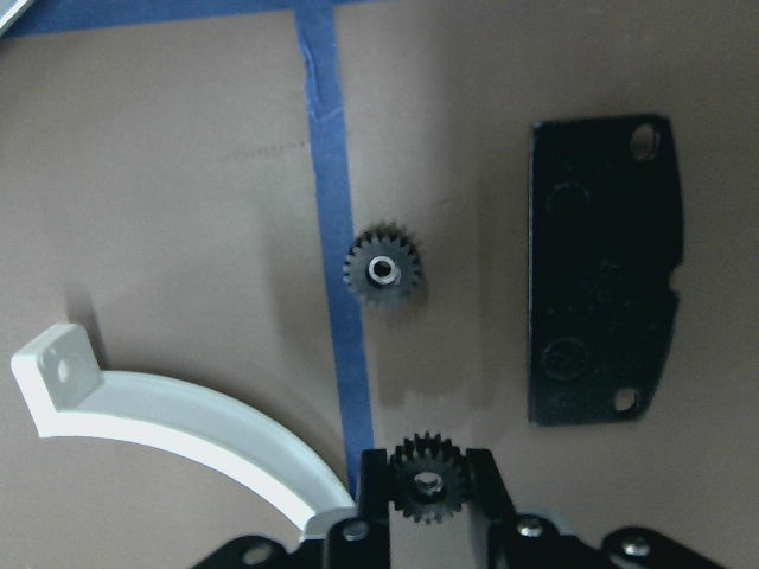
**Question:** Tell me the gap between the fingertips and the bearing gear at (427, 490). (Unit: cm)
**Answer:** 1.6

